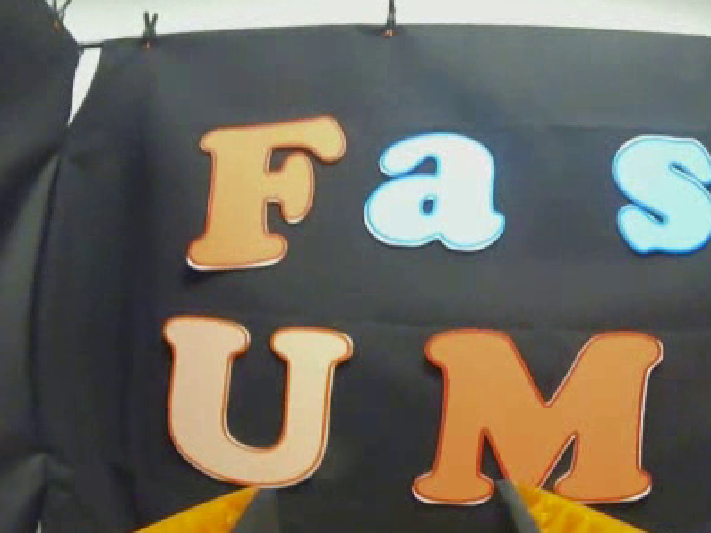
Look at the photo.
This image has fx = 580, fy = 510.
The spot at (176, 258) is how far from the camera, in centimeters? 97.2 centimetres
Is the spot at (49, 378) at a shallower depth than the spot at (142, 52)? (Y/N) Y
What distance separates the spot at (685, 61) from the camera, in centimeters? 95.8 centimetres
